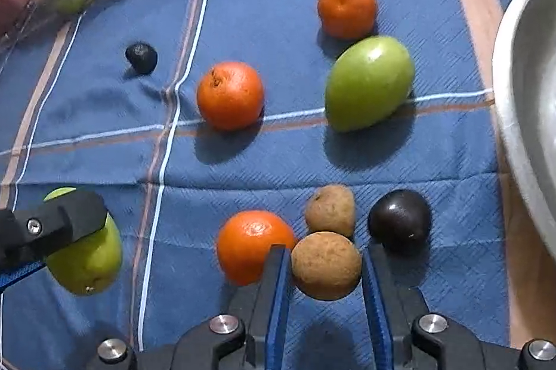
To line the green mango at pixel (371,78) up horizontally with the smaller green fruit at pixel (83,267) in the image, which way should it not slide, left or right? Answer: Right
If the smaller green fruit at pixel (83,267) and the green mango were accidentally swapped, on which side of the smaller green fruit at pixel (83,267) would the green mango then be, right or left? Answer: Left
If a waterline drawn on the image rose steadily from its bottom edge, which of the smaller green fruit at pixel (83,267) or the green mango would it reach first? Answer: The smaller green fruit
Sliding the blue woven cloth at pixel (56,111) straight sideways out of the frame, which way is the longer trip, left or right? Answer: Right
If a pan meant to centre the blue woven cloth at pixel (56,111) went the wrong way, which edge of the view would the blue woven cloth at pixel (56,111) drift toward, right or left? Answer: Left
